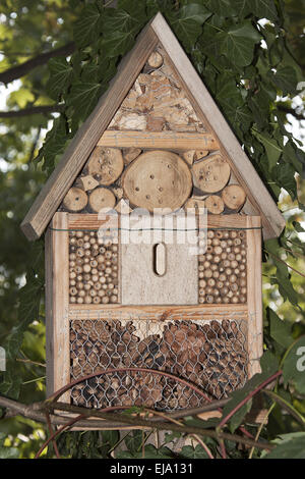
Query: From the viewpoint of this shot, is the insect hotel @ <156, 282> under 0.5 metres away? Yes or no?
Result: No.
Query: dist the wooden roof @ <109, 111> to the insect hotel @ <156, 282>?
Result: About 0.21 metres.
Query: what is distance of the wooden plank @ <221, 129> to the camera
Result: About 1.24 metres.
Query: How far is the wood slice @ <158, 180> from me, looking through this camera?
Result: About 1.24 metres.
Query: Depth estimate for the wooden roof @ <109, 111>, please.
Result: About 1.23 metres.
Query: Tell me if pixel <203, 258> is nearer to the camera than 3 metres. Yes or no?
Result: Yes.
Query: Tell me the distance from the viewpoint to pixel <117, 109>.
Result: About 1.24 metres.
